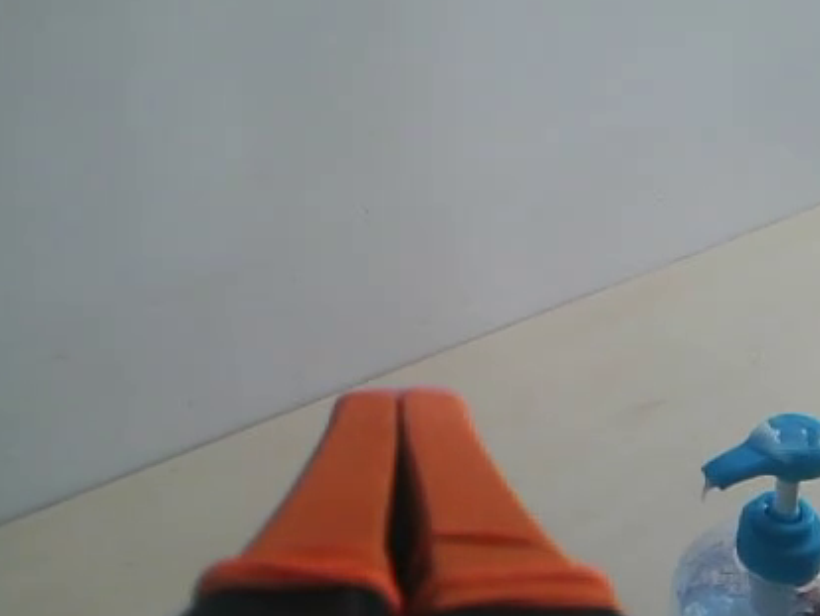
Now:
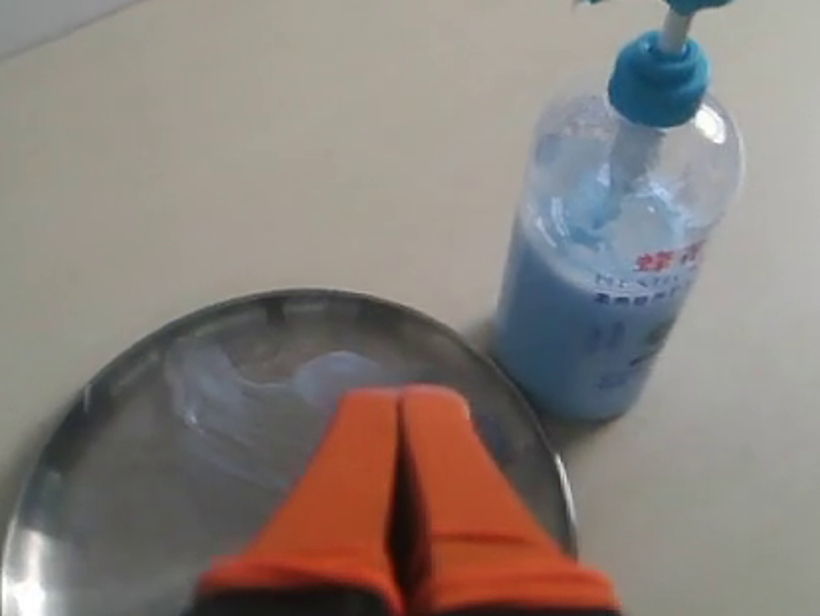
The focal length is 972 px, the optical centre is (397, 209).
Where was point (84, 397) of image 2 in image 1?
out of view
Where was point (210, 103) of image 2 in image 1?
hidden
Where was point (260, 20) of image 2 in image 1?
hidden
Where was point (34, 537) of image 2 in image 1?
out of view
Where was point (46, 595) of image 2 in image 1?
out of view
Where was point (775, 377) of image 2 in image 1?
out of view
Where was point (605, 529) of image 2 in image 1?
out of view
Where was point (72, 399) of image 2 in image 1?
out of view
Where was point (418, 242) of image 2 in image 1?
out of view
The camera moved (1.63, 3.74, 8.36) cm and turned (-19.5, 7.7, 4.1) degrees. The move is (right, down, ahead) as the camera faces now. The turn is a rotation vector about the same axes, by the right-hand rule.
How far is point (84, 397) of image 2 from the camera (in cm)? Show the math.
Same point in image 1: out of view, so can't triangulate
Depth ≈ 49.2 cm
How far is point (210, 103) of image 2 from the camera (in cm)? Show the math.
Same point in image 1: hidden, so can't triangulate
Depth ≈ 64.5 cm
